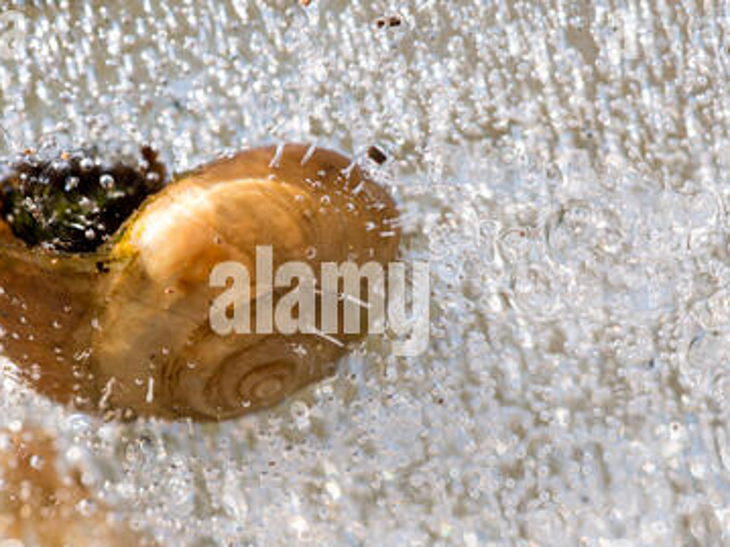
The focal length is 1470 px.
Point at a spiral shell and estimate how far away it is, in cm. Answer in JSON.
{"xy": [171, 295], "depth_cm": 5.2}
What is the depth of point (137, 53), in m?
0.06
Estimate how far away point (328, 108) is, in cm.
6.2
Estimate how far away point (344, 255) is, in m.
0.06
